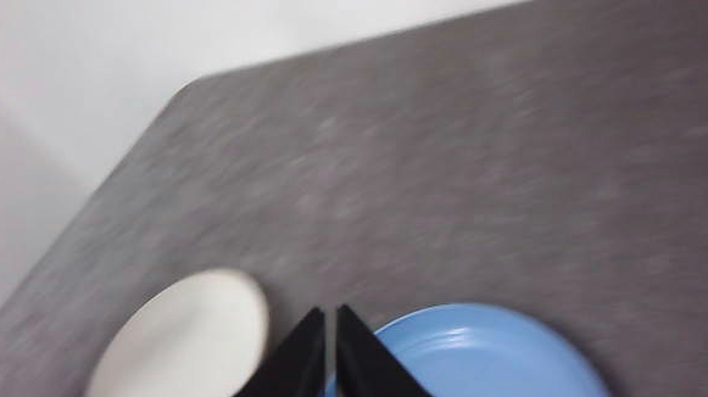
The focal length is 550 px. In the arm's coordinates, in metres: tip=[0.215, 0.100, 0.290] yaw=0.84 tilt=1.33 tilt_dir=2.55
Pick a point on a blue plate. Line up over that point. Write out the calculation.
Blue plate: at (501, 391)
Where the gripper would land: below the picture
Error right in the picture ≈ -0.011 m
Error up in the picture ≈ 0.137 m
Picture right, in the arm's axes = (cos(yaw), sin(yaw)) = (cos(0.84), sin(0.84)) = (0.667, 0.745)
Picture up, in the arm's axes = (-sin(yaw), cos(yaw)) = (-0.745, 0.667)
Move = error right × picture right + error up × picture up = -0.011 × (0.667, 0.745) + 0.137 × (-0.745, 0.667) = (-0.109, 0.083) m
New position = tip + move = (0.215, 0.100) + (-0.109, 0.083) = (0.106, 0.183) m
Length of the move = √((-0.109)² + 0.083²) = 0.137 m
Lined up to begin with (within 0.02 m)? 0.137 ≥ 0.02, so no
